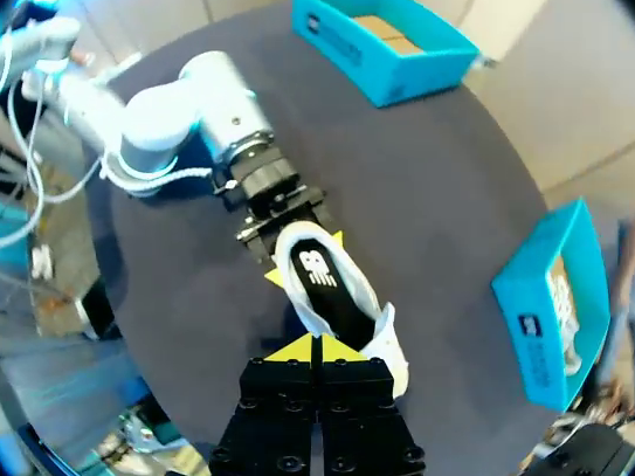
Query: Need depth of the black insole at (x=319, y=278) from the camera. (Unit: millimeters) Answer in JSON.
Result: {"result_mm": 329}
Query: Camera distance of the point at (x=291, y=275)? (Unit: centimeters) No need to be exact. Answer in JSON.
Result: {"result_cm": 30}
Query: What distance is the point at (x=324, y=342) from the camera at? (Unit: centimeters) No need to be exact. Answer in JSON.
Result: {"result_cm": 10}
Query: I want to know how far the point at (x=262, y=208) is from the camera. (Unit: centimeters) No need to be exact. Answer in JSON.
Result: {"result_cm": 30}
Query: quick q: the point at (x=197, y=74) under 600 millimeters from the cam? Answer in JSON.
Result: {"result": true}
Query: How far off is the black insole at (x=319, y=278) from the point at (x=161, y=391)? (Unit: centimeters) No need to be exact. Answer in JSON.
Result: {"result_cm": 35}
